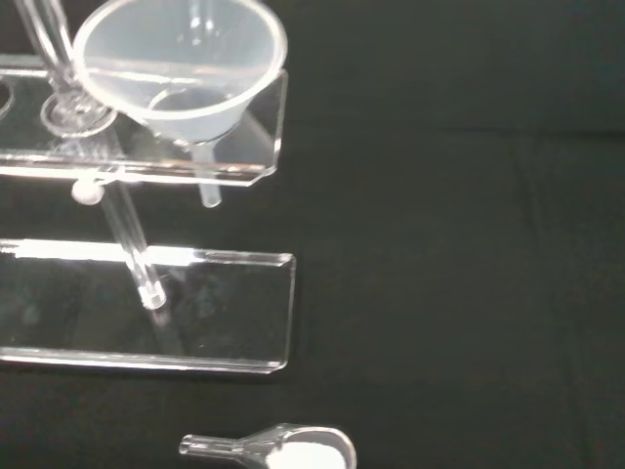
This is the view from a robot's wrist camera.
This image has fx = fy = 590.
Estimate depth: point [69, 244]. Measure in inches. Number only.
18.5
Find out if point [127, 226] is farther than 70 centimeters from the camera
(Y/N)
N
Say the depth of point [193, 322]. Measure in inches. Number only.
16.8
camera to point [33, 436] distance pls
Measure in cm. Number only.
37.6
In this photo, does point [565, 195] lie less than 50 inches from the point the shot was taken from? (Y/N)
Y
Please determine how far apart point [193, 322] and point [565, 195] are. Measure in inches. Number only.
12.9
